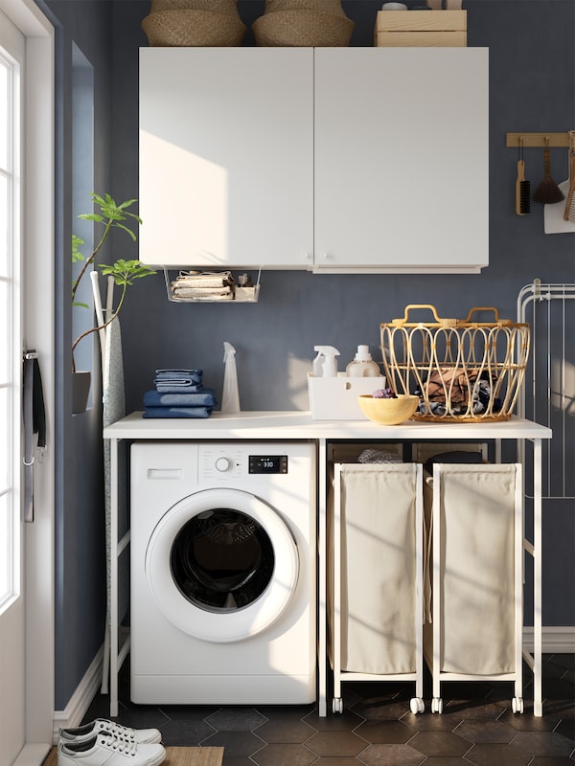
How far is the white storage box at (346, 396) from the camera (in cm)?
274.0
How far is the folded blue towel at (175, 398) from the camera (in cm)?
277.1
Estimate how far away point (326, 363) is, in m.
2.783
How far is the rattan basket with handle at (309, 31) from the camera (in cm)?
275.2
